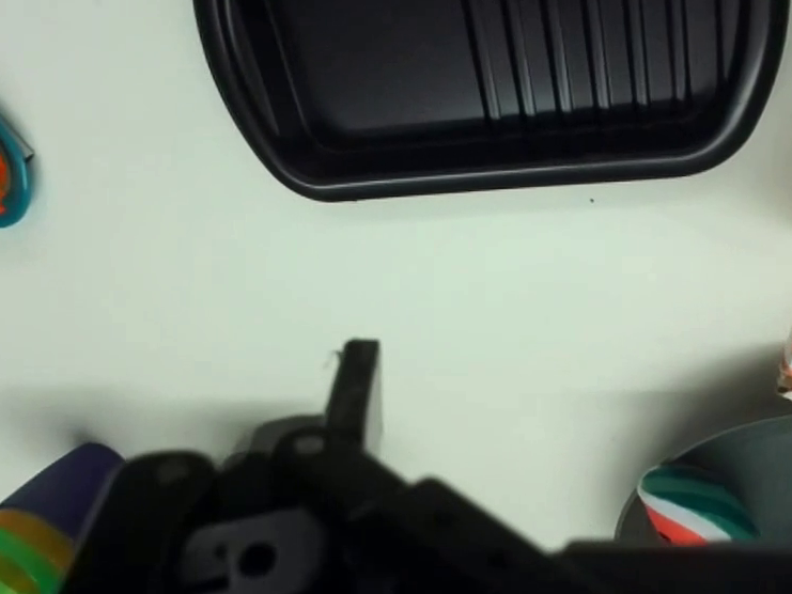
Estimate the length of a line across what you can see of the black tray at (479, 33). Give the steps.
Real span ~ 26.3 cm
Opposite edges: (203, 40), (782, 40)
Span in pixels = 782 - 203 = 579 px
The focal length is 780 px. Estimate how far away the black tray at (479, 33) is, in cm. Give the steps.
Distance from the camera = focal length * real span / span in pixels = 780 * 26.3 / 579 = 35.4 cm
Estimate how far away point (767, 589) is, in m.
0.089
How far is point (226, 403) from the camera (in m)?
0.550
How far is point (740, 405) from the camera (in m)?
0.427
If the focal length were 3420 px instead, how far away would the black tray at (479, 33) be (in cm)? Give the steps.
Distance from the camera = focal length * real span / span in pixels = 3420 * 26.3 / 579 = 155.3 cm
